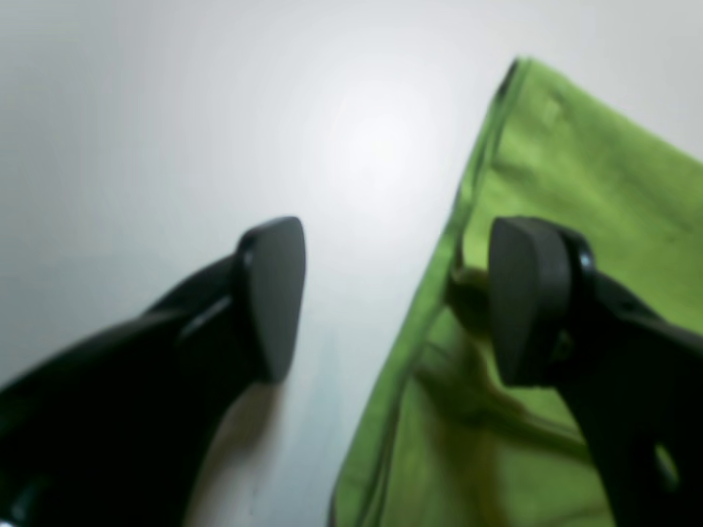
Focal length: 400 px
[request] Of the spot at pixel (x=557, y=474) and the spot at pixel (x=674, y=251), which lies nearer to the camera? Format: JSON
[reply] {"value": "spot at pixel (x=557, y=474)"}
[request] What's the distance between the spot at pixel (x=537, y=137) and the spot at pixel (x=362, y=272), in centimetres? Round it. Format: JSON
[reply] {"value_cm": 9}
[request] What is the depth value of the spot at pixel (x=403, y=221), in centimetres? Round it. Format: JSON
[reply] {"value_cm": 16}
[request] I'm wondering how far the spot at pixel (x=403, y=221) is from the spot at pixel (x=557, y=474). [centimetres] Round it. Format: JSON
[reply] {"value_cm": 11}
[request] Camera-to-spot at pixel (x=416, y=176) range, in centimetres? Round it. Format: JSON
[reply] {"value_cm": 16}
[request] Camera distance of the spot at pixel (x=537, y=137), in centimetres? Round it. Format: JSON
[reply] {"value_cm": 15}
